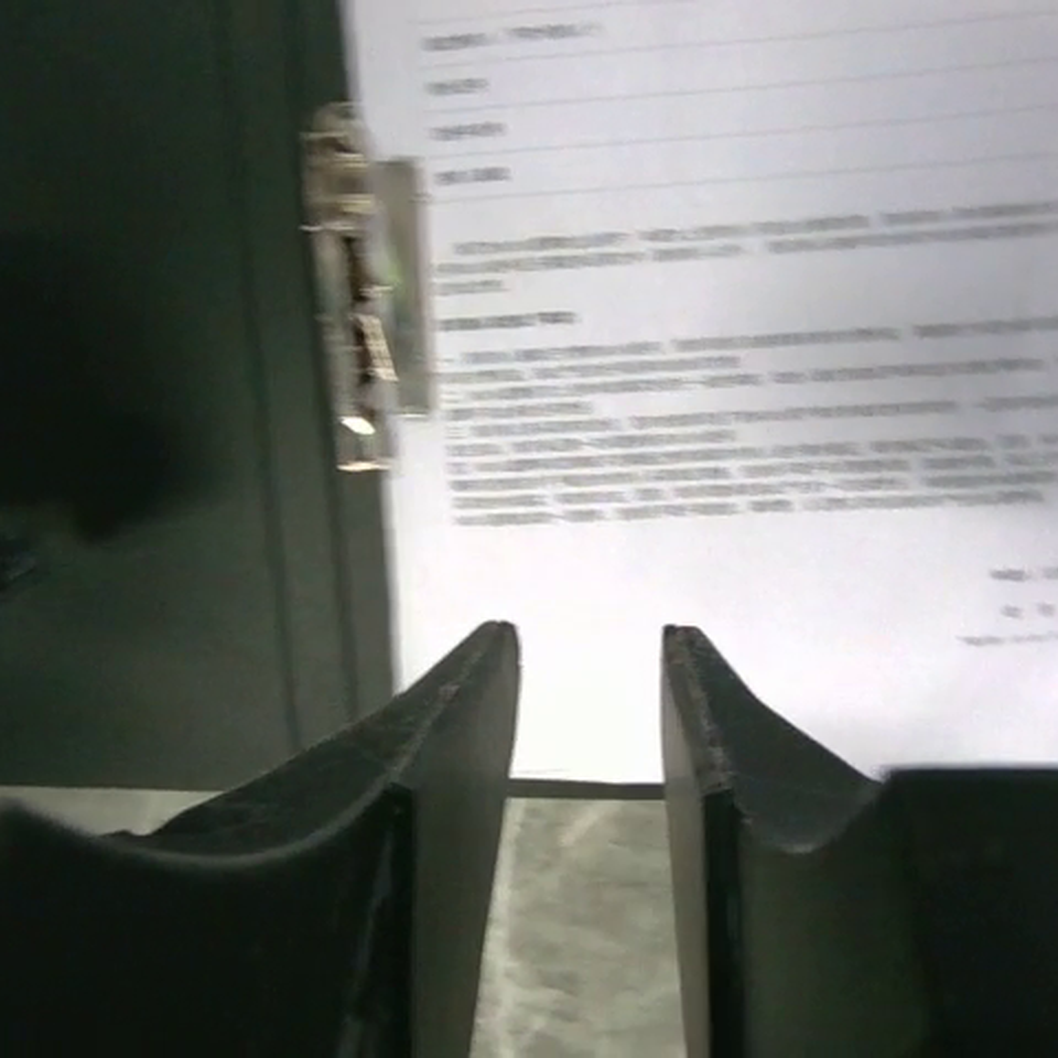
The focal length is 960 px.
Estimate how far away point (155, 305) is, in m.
0.278
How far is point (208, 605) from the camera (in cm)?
29.7
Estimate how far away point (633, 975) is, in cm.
31.0
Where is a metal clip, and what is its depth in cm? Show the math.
Location: (364, 197)
Opposite edges: (360, 127), (379, 468)
Size in pixels = sqrt((379 - 360)**2 + (468 - 127)**2) = 342 px
Physical size ~ 9.4 cm
Distance = focal length * physical size / size in pixels = 960 * 9.4 / 342 = 26.4 cm
